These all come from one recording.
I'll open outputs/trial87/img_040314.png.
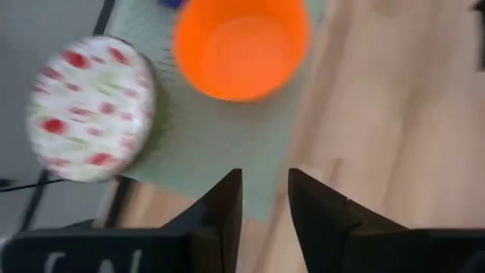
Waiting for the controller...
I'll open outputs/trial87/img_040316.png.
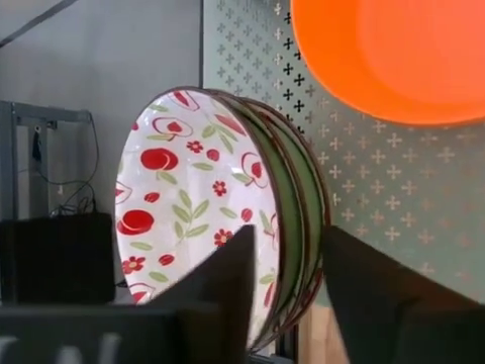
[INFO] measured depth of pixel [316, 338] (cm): 35
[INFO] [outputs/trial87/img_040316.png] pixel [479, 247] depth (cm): 25
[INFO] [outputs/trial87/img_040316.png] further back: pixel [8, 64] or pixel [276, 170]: pixel [8, 64]
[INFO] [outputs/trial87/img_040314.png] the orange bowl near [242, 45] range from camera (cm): 25
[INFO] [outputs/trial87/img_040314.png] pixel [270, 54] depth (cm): 24
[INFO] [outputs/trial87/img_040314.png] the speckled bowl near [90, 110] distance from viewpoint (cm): 23
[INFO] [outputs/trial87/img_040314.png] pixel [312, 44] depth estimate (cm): 40
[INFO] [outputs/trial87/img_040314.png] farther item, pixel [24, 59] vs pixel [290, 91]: pixel [24, 59]
